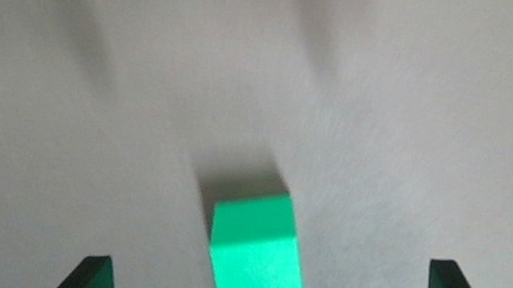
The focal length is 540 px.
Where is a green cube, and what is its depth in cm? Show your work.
Position in the image: (254, 250)
Edge pixels: (213, 261), (296, 250)
Span in pixels = sqrt((296 - 213)^2 + (261 - 250)^2) = 84 px
Physical span: about 3.1 cm
Depth = focal length * physical span / span in pixels = 540 * 3.1 / 84 = 19.9 cm
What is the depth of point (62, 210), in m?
0.231
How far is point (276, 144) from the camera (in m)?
0.228
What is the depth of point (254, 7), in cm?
21.2
